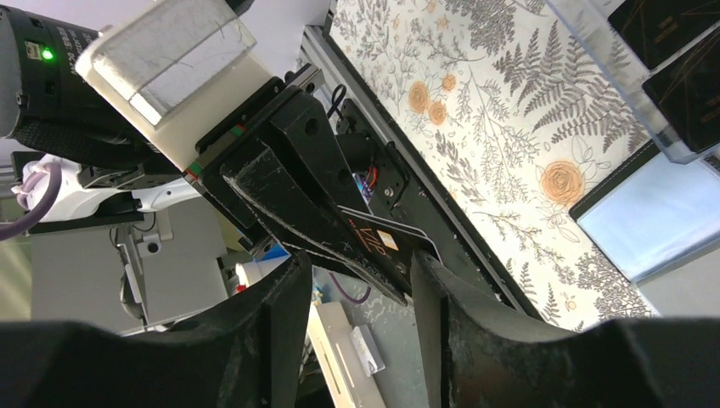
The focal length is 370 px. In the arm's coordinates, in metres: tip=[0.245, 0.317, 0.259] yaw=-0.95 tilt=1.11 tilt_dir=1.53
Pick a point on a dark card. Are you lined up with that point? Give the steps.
Dark card: pixel (658, 25)
Where the gripper would land if lowered vertically: (641, 181)
Error right in the image ~ -0.010 m (as if seen from straight overhead; perspective puts the point's pixel right of the landing spot)
Error up in the image ~ 0.108 m
Image right, in the arm's axes = (cos(yaw), sin(yaw)) = (cos(-0.95), sin(-0.95)) = (0.582, -0.813)
Image up, in the arm's axes = (-sin(yaw), cos(yaw)) = (0.813, 0.582)
Move = error right * image right + error up * image up = -0.010 * (0.582, -0.813) + 0.108 * (0.813, 0.582) = (0.082, 0.071) m
Goal = tip + move = (0.245, 0.317) + (0.082, 0.071) = (0.327, 0.388) m
Length of the move = sqrt(0.082**2 + 0.071**2) = 0.108 m
Lined up (within 0.02 m)? 0.108 >= 0.02, so no
